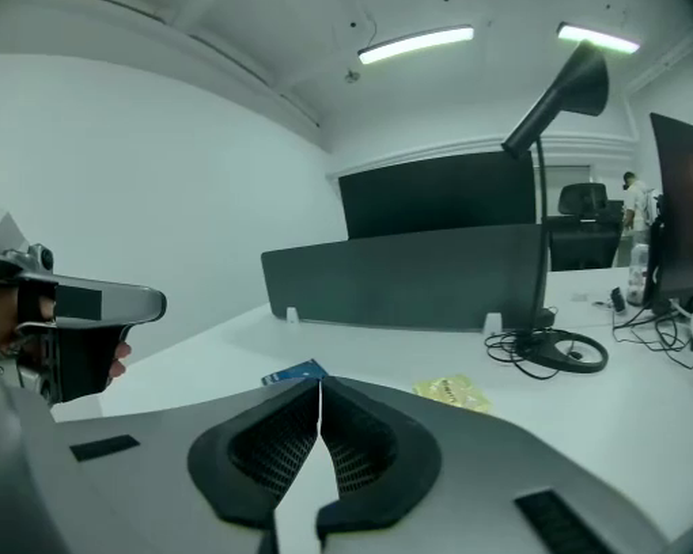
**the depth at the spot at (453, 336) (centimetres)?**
47.5 centimetres.

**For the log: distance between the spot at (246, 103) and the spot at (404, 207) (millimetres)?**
2302 millimetres.

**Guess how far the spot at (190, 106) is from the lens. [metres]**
1.083 metres.

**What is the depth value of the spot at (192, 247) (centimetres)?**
118.8 centimetres.

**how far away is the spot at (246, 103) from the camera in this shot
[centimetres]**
164.4 centimetres.

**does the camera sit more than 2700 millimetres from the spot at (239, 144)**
No.

